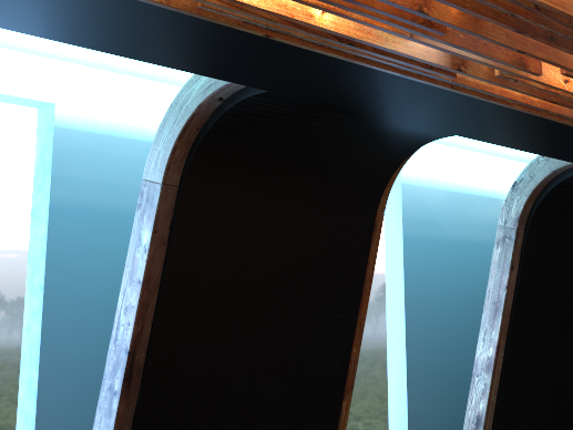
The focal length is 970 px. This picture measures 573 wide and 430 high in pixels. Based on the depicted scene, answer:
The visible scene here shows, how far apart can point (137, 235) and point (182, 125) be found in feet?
2.05

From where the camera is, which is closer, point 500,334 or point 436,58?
point 436,58

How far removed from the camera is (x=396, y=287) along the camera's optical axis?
27.1 ft

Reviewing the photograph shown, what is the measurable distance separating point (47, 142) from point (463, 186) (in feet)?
13.9

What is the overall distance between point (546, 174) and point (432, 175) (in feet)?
5.21

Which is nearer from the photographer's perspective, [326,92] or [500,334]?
[326,92]

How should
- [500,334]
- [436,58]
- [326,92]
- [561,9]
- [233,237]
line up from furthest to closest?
[500,334]
[233,237]
[326,92]
[436,58]
[561,9]

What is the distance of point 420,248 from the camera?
8.39 m

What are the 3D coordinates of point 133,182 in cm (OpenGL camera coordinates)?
(-98, 22, -637)

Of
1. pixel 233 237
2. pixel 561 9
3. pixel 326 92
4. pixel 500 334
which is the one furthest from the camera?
pixel 500 334

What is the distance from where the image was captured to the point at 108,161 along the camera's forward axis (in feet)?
20.5

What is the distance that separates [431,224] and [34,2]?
559cm

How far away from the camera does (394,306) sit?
8244 millimetres

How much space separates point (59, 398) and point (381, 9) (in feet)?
12.0

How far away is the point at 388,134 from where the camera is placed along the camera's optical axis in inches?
222

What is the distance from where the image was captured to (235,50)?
4.01 meters

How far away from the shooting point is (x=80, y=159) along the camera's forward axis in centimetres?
612

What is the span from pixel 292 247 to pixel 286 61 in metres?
1.76

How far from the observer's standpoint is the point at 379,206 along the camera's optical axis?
6213 mm

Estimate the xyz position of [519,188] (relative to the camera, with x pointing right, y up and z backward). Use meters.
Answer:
(1.77, 0.19, -7.33)

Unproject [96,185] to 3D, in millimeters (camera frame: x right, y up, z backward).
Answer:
(-1170, 192, -6184)

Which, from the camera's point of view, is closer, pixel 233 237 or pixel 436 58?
pixel 436 58

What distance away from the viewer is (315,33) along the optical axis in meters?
3.38
